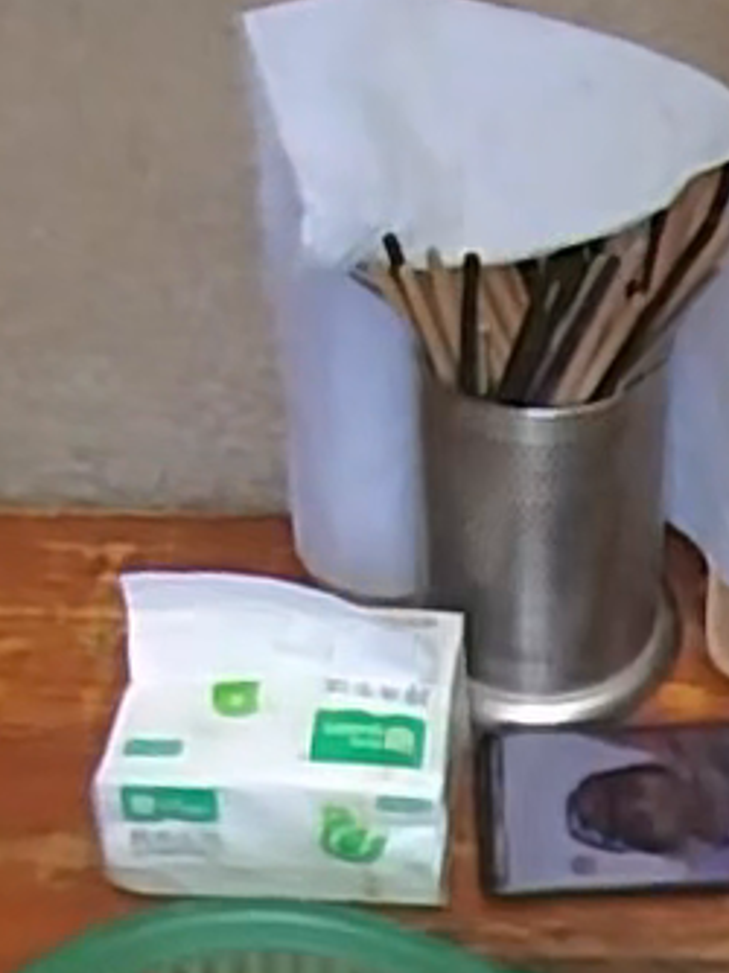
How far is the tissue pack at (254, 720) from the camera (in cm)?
66.4
